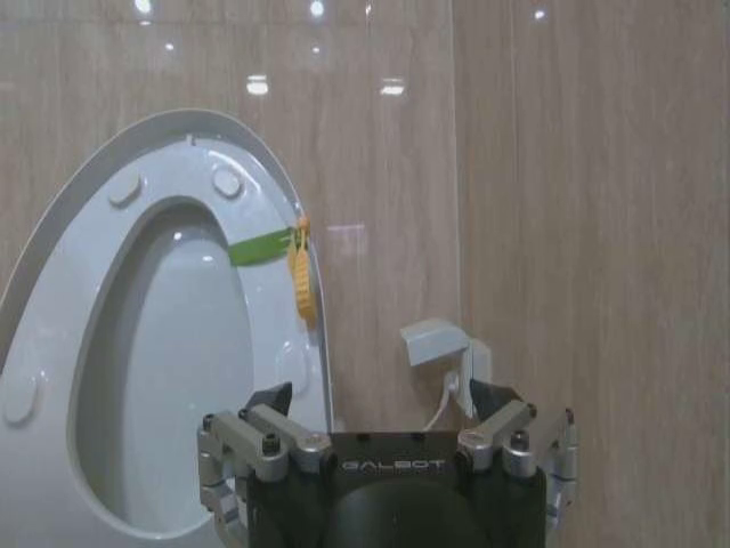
How far is the spot at pixel (656, 422) from me, looking through this camera, in mm? Answer: Around 347 mm
Is the spot at pixel (16, 179) or the spot at pixel (234, 195) the nearer one? Answer: The spot at pixel (234, 195)
Let me know the depth of the spot at pixel (42, 356). Answer in mm. Answer: Around 414 mm
quick q: the spot at pixel (621, 243) farther from cam than the spot at pixel (130, 345)? (yes/no) Answer: No
